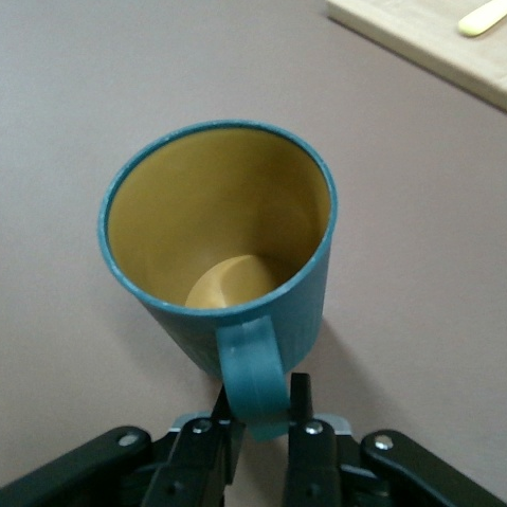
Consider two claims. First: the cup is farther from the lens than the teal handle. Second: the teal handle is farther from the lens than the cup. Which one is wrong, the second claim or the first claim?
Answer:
the second claim
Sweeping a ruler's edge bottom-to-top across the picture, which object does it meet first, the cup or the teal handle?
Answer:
the teal handle
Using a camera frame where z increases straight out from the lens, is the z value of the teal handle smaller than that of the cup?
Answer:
yes
